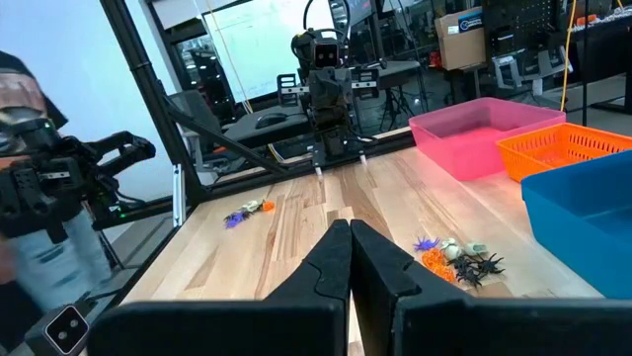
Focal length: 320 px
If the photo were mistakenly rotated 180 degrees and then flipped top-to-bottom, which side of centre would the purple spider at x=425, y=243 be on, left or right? Left.
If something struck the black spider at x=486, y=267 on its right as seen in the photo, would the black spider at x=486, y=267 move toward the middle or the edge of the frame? The middle.
